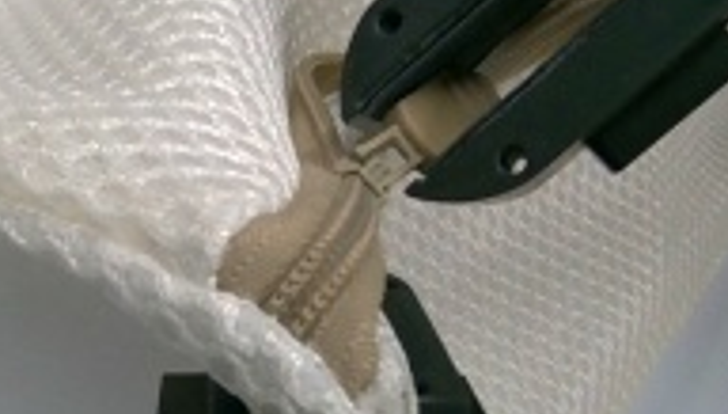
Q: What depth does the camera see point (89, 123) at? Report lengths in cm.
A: 8.0 centimetres
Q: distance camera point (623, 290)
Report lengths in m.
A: 0.178 metres
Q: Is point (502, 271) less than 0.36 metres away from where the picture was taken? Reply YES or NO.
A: YES
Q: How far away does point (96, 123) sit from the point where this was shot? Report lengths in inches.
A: 3.2 inches
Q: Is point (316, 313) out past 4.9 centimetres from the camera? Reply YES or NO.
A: YES
